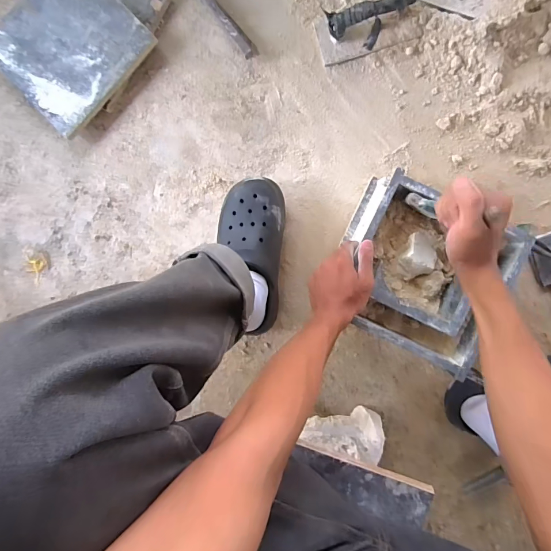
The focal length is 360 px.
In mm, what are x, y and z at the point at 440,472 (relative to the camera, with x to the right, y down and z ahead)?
(319, 373, 689)

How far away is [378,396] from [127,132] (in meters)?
0.697

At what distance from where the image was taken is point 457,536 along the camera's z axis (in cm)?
71.3

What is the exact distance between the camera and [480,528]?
713mm

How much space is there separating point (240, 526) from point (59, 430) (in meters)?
0.127

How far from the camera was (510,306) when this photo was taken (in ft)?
1.144

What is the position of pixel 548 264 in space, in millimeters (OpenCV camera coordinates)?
(492, -22, 608)

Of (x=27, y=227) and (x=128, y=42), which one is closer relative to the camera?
(x=128, y=42)

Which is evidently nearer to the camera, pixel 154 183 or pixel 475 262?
pixel 475 262

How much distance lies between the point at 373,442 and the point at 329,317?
268 millimetres

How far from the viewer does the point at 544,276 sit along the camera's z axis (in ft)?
2.010

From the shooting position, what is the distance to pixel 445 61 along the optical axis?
59.9cm

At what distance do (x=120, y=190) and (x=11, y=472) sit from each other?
613 mm

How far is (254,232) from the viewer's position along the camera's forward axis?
586 mm

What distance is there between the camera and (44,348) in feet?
0.710

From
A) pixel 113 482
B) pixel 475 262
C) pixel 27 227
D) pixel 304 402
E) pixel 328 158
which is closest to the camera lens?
pixel 113 482

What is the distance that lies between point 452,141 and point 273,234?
1.211 ft

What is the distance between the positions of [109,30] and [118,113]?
0.463ft

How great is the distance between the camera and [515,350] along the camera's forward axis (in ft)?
1.122

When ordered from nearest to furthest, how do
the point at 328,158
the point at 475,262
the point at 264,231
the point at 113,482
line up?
the point at 113,482, the point at 475,262, the point at 264,231, the point at 328,158

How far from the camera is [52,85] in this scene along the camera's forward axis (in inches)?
26.49

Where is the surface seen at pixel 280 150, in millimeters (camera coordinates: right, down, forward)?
(12, -236, 654)
